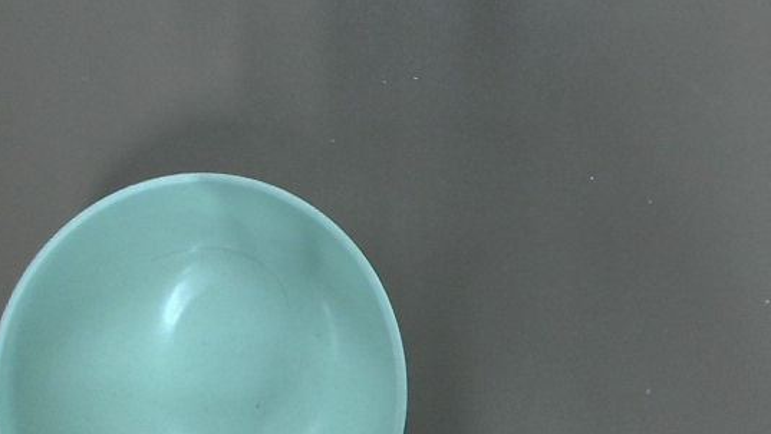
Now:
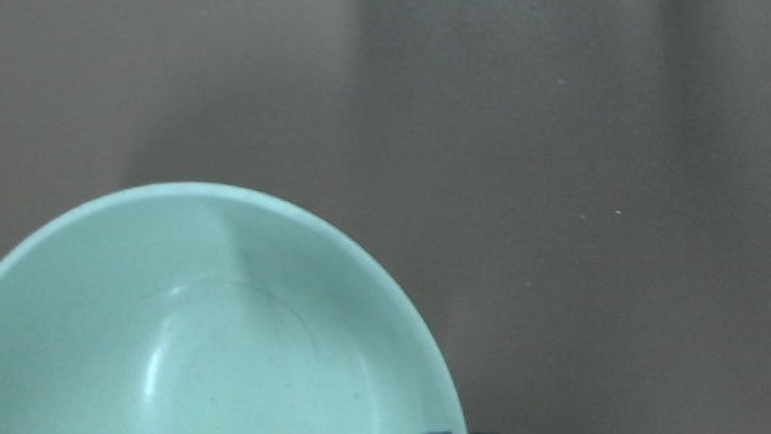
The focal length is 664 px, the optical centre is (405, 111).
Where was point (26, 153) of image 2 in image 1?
out of view
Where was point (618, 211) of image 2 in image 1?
[419, 79]
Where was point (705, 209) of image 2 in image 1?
[495, 76]
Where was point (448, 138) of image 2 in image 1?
[272, 14]
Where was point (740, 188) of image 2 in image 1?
[525, 59]
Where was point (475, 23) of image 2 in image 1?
out of view
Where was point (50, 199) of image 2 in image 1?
out of view
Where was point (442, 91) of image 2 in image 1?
out of view
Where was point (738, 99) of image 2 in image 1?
out of view
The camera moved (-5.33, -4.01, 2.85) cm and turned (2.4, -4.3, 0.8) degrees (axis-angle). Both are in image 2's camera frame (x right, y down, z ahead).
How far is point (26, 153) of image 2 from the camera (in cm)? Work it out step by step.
Same point in image 1: out of view, so can't triangulate
Estimated depth: about 28.5 cm
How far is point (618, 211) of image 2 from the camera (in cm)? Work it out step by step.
Same point in image 1: (419, 79)
Lens distortion: small
With the camera's turn undone = (419, 79) rotated by (-2.4, 4.3, -0.8) degrees = (469, 106)
Parallax in x = 469 - 618 = -149 px
Pixels from centre = 469 - 405 = 64 px
Depth = (focal length * move right - pixels from centre * move ahead) / parallax = (664 * (-5.33) - 64 * 2.85) / (-149) = (-3539.12 - 182.4) / (-149) = -3721.52 / (-149) = 25.0 cm
